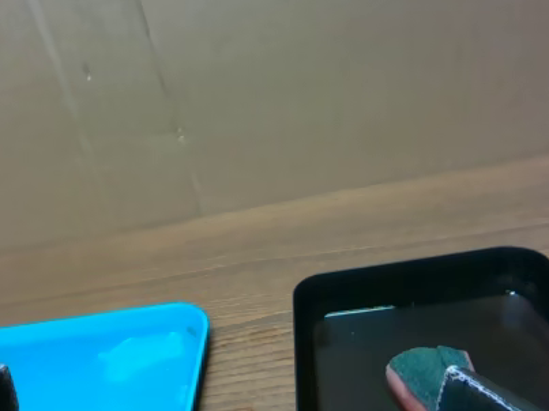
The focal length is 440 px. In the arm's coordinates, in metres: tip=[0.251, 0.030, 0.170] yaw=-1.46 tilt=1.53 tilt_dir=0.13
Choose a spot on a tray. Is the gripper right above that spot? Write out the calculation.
Tray: pixel (491, 302)
Spot straight below the gripper: below the picture
Error right in the picture ≈ 0.167 m
Error up in the picture ≈ 0.214 m
Picture right, in the arm's axes = (cos(yaw), sin(yaw)) = (cos(-1.46), sin(-1.46)) = (0.111, -0.994)
Picture up, in the arm's axes = (-sin(yaw), cos(yaw)) = (0.994, 0.111)
Move = error right × picture right + error up × picture up = 0.167 × (0.111, -0.994) + 0.214 × (0.994, 0.111) = (0.231, -0.142) m
Target = tip + move = (0.251, 0.030) + (0.231, -0.142) = (0.482, -0.112) m
Length of the move = √(0.231² + (-0.142)²) = 0.271 m
Lined up (within 0.02 m)? 0.271 ≥ 0.02, so no
